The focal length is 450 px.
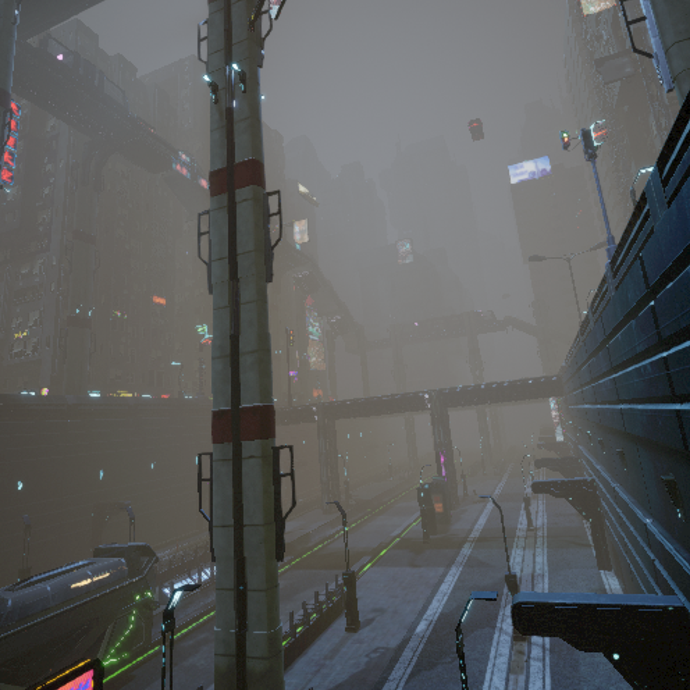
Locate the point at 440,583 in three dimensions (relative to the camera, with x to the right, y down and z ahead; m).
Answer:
(5.59, 13.61, 26.07)

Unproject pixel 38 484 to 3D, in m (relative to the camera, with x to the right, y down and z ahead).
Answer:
(-23.26, 10.53, 37.03)

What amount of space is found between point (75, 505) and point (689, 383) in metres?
44.5

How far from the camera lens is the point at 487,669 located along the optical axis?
16917 millimetres

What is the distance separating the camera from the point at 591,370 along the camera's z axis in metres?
17.7

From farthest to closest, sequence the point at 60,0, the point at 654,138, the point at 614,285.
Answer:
the point at 654,138
the point at 60,0
the point at 614,285

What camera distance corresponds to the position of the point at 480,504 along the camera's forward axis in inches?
1834

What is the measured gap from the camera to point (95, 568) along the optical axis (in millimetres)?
23307

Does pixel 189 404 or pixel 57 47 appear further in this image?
pixel 57 47

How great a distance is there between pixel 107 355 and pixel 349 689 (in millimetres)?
48476

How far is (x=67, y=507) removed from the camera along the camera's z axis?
38.7 metres

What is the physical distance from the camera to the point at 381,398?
2108 inches

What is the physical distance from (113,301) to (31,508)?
27.5 metres

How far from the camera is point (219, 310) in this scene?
1617cm

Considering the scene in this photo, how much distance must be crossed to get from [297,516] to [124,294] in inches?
1359

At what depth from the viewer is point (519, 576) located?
1008 inches

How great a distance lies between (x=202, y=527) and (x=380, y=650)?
3580 cm

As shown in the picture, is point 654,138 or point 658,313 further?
point 654,138

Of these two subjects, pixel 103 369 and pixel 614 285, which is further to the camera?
pixel 103 369

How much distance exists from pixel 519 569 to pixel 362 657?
40.4 feet

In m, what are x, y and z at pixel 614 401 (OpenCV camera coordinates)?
(8.71, 1.80, 13.78)

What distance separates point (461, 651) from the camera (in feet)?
30.3

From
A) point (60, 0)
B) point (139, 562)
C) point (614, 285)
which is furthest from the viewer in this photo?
point (60, 0)
